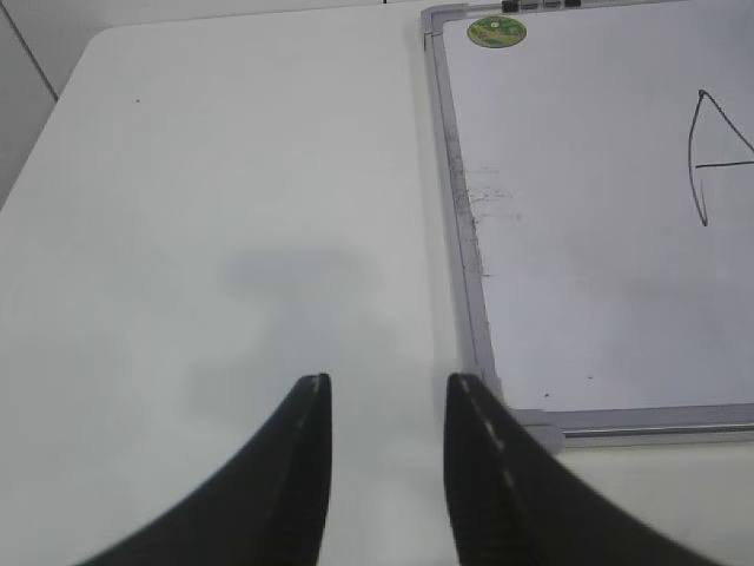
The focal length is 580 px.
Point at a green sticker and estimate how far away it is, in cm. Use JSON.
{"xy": [496, 30], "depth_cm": 55.0}
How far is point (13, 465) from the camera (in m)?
0.325
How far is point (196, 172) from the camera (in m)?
0.471
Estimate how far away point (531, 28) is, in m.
0.545
